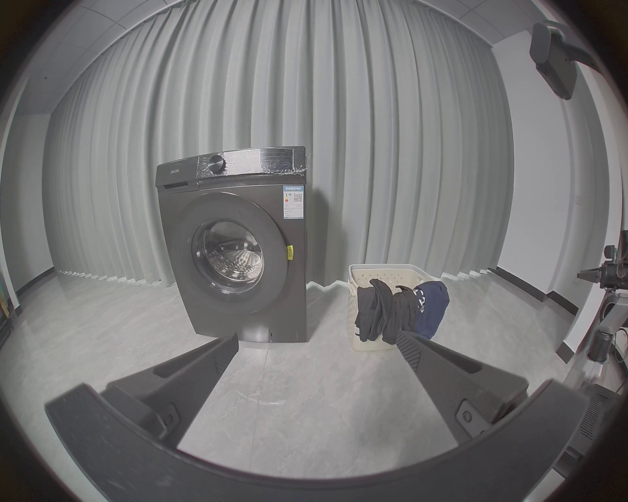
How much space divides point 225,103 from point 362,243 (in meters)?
1.338

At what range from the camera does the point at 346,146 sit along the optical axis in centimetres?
101.0

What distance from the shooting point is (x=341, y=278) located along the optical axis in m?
1.300

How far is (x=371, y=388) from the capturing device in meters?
0.528

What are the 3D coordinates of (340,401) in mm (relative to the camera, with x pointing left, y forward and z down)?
(-99, 485, 549)

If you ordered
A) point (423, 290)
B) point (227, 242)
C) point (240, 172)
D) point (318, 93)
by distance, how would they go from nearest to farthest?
point (240, 172) → point (423, 290) → point (227, 242) → point (318, 93)

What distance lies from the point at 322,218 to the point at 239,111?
88.2cm

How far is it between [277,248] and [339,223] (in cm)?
69.7

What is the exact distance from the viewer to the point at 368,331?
575 mm

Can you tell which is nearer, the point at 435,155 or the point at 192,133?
the point at 192,133

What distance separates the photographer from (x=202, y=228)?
55.2 cm

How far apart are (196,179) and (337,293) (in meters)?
1.058

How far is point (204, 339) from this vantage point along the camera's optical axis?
0.725 m

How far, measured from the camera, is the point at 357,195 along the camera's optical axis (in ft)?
3.498

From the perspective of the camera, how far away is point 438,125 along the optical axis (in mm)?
892

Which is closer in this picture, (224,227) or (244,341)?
(224,227)

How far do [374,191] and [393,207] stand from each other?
0.179 m

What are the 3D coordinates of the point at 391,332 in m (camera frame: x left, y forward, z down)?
(-0.304, 0.592, 0.320)

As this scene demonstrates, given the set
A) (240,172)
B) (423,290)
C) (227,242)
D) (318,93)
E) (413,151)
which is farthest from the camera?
(413,151)

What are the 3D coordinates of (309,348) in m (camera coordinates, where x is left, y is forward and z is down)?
(0.018, 0.734, 0.462)

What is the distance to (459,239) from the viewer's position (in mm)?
1234

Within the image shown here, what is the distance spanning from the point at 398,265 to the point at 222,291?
2.735ft

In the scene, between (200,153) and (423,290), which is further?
(200,153)
